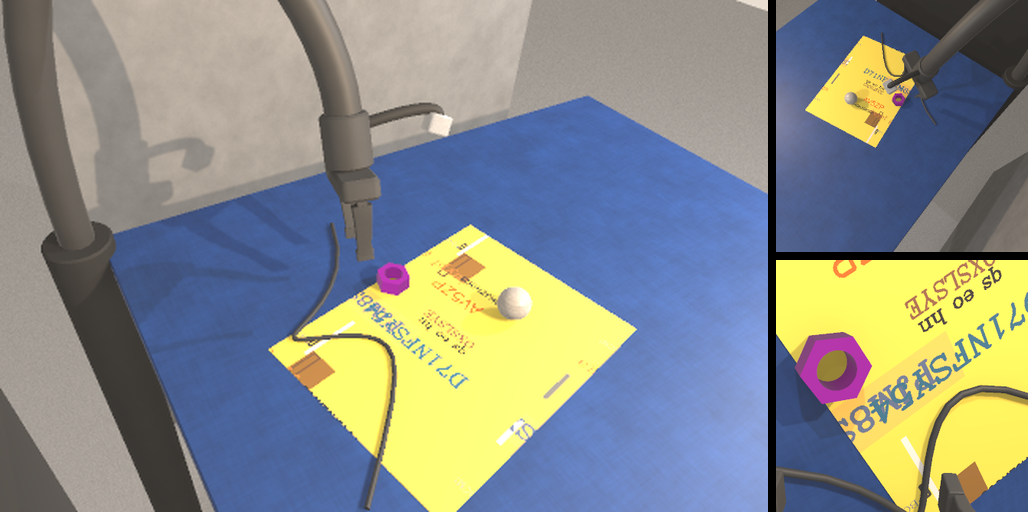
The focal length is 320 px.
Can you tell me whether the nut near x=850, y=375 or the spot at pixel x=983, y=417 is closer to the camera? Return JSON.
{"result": "nut near x=850, y=375"}
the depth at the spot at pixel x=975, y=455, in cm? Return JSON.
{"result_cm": 28.7}
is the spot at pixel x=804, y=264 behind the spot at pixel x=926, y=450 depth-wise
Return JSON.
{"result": false}
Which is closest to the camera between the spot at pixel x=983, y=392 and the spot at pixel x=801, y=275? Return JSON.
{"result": "spot at pixel x=801, y=275"}
